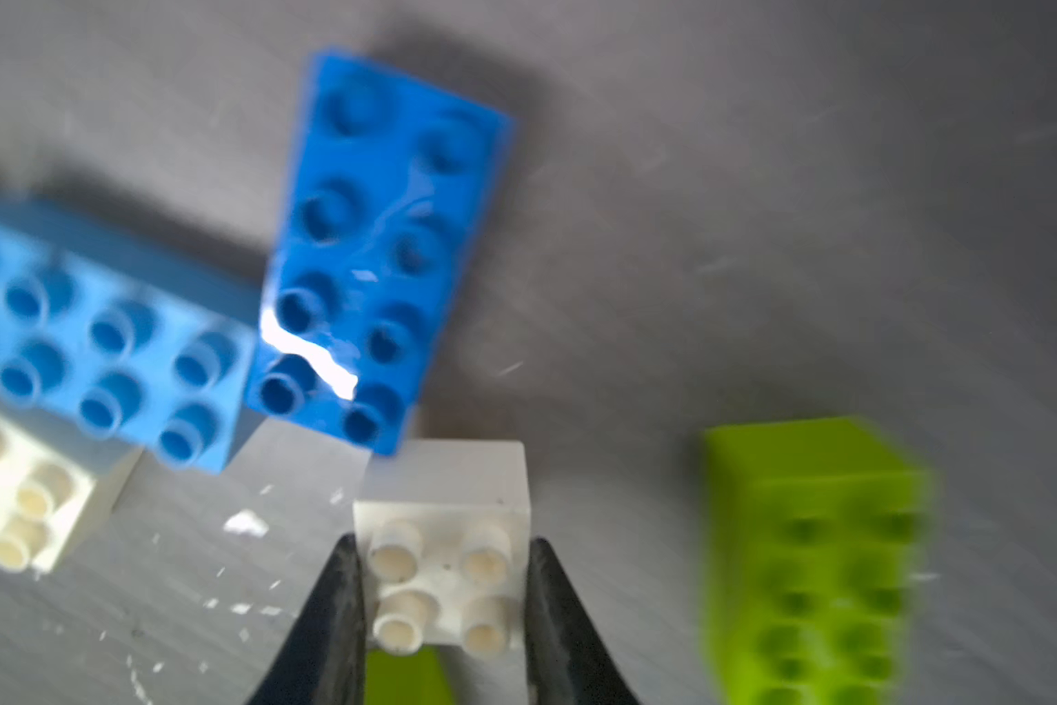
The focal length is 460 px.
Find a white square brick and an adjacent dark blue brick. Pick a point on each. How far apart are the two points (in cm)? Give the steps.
White square brick: at (443, 585), depth ≈ 8.5 cm
Adjacent dark blue brick: at (385, 252), depth ≈ 7.8 cm
Gap across the image ≈ 5.7 cm
Depth gap = 8.5 − 7.8 = 0.7 cm
Total distance = √(gap across the image² + depth gap²) = √(5.7² + 0.7²) = 5.7 cm
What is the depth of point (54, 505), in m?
0.096
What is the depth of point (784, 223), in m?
0.091
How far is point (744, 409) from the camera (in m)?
0.103
